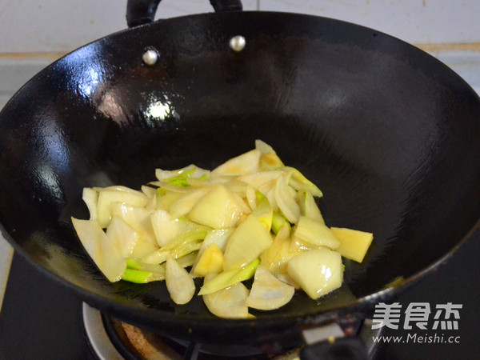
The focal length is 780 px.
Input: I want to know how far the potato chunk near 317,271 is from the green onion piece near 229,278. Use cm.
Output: 5.2 cm
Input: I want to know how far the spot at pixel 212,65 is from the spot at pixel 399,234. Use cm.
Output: 19.4 cm
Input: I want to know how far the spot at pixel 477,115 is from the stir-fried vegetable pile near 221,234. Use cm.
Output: 17.6 cm
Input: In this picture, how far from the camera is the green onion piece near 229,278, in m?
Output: 0.460 m
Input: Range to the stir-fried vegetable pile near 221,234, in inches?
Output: 19.3 in
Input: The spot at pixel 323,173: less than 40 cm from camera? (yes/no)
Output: no
